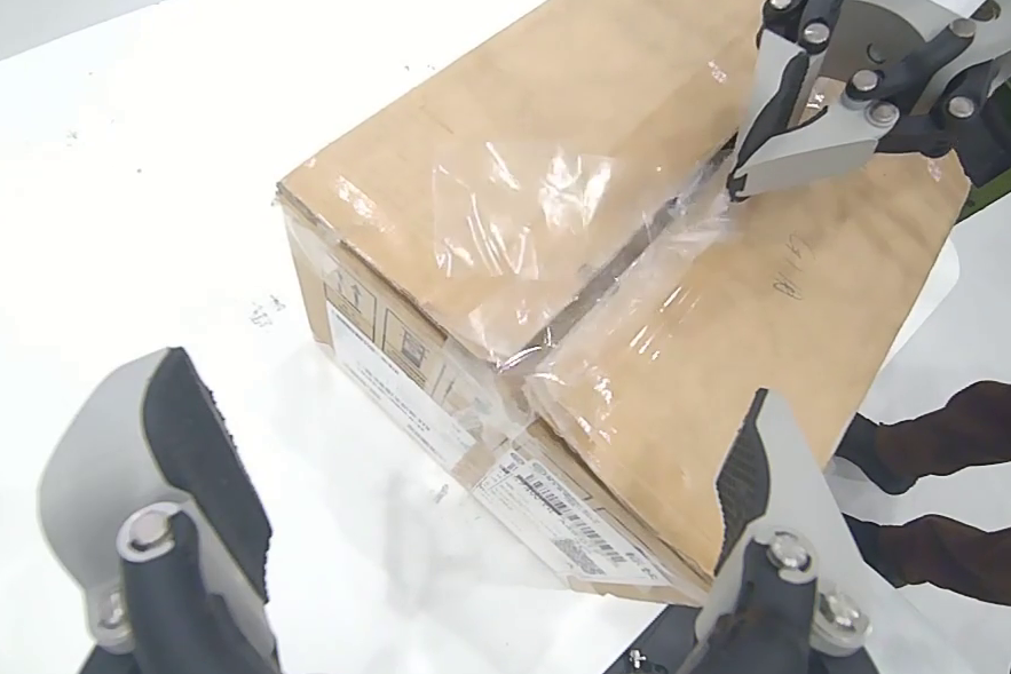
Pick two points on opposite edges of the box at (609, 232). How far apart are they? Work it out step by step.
Actual size ≈ 23.8 cm
Edges: (437, 73), (836, 440)
Size in the image = √((836 - 437)² + (440 - 73)²) = 542 px
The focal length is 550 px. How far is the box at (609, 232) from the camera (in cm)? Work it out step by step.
Depth = focal length · actual size / size in the image = 550 · 23.8 / 542 = 24.2 cm
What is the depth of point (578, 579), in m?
0.31
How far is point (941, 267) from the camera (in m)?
0.51
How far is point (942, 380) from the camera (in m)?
1.27
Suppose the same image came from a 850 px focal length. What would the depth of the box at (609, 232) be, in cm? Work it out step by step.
Depth = focal length · actual size / size in the image = 850 · 23.8 / 542 = 37.3 cm
